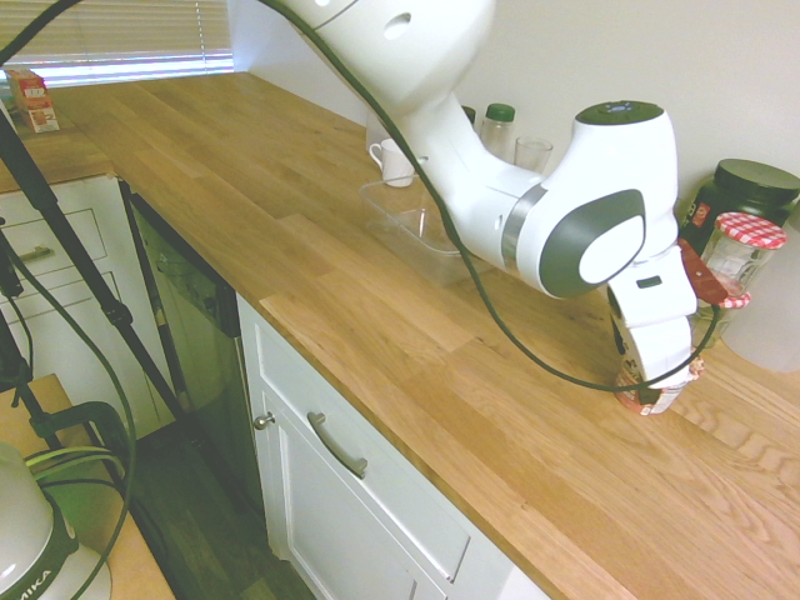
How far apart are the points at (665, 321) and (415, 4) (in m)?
0.34
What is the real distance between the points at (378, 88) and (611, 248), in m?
0.23
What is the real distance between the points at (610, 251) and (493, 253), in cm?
9.8
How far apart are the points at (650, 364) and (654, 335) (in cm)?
2.9
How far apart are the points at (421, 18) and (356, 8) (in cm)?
3.3
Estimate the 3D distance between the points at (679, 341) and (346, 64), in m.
0.37
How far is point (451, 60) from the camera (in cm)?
27.4
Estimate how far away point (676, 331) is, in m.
0.44
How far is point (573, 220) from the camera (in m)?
0.38
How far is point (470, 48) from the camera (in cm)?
27.8
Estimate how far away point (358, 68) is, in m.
0.28
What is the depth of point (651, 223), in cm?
42.3
